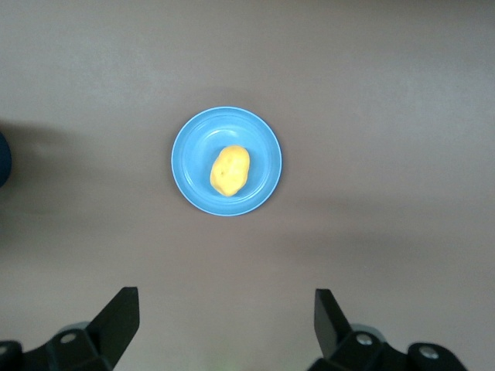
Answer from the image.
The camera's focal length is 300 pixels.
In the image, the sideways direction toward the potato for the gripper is left.
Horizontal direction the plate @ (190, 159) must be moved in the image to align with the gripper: right.
